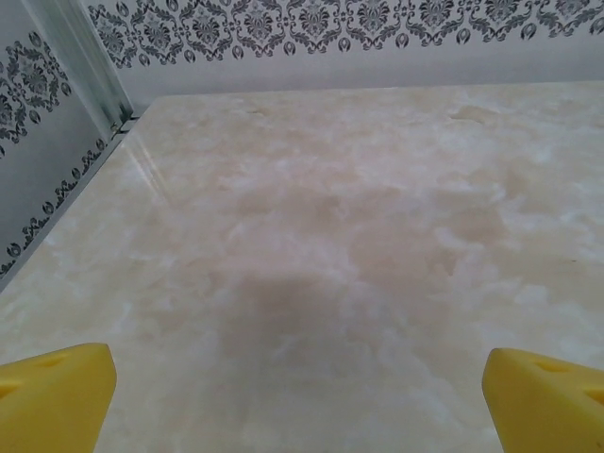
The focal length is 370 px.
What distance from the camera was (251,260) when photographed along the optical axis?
27.1 cm

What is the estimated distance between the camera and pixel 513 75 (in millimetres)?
380

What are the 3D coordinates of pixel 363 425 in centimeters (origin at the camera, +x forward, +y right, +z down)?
(18.8, 3.5, 10.0)

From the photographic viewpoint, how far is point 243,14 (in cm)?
38.6

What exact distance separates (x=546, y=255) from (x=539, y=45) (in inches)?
9.69

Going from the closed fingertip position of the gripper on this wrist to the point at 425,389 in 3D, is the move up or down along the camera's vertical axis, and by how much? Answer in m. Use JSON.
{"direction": "down", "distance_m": 0.050}

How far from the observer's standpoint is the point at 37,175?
0.394 metres

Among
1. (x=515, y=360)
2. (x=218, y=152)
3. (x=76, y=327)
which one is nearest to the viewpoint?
(x=515, y=360)

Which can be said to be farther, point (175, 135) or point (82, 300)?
point (175, 135)

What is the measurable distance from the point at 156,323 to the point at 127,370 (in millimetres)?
33

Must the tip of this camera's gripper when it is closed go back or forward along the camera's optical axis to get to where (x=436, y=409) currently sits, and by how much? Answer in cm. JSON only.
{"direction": "forward", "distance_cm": 9.5}

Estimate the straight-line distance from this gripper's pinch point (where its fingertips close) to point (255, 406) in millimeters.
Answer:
127

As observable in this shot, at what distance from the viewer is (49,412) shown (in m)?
0.072

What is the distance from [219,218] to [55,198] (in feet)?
0.789

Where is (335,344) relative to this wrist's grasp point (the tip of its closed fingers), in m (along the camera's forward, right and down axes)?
(0.125, 0.023, 0.034)

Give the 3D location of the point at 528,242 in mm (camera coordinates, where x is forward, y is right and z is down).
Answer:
(248, 156, 8)

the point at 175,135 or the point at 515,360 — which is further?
the point at 175,135

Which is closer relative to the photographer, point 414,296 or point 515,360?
point 515,360

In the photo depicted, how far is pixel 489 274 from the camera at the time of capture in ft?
0.773

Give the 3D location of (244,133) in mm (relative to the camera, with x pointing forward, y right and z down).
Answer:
(383, -53, -99)

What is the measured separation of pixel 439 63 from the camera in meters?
0.387

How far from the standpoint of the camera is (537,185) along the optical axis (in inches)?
11.04

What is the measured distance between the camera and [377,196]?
0.971 feet

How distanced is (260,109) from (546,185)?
284 millimetres

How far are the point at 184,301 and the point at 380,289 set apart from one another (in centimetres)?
13.3

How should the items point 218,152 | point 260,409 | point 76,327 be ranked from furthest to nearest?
point 218,152
point 76,327
point 260,409

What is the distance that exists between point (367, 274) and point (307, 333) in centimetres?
5.8
